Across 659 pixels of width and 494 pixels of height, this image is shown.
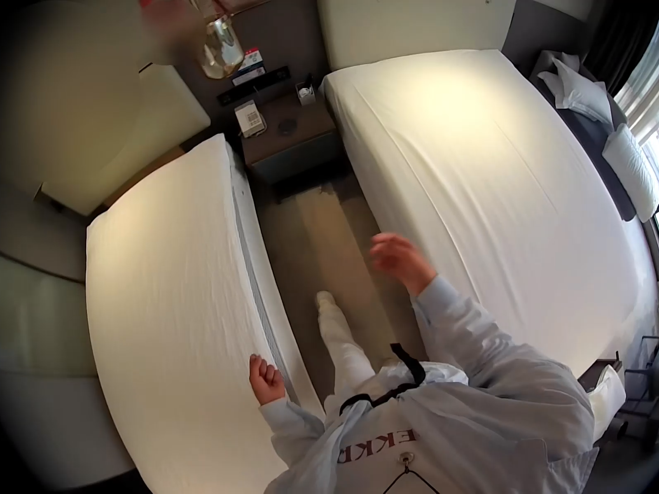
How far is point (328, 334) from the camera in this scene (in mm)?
1170

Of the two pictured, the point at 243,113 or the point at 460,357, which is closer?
the point at 460,357

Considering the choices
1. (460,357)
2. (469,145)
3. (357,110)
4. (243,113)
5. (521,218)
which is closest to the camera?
(460,357)

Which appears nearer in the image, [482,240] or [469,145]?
[482,240]

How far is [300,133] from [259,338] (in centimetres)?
97.1

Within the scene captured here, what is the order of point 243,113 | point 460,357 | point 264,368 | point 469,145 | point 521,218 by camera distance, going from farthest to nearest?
point 243,113, point 469,145, point 521,218, point 264,368, point 460,357

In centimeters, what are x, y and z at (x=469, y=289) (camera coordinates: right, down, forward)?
(48.1, 14.9, 76.7)

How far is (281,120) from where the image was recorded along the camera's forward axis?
1.18 meters

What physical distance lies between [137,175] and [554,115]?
255.0cm

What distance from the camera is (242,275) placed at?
0.92 meters

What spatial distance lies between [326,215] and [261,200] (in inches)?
20.38

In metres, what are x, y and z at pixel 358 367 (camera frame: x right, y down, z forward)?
(0.091, 0.394, 0.758)

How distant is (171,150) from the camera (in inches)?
48.41

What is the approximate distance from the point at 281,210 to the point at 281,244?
23.0cm

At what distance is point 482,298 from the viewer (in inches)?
29.54

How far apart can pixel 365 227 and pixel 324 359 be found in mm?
845

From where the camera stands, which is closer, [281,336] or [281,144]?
[281,336]

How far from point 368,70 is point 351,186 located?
73.5 cm

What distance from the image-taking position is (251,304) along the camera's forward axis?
0.90 m

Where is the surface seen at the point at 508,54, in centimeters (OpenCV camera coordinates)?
(124.4, -137.3, 103.1)

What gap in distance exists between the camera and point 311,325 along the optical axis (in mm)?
1398

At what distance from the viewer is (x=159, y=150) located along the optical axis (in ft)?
3.81

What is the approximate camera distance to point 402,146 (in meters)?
0.95
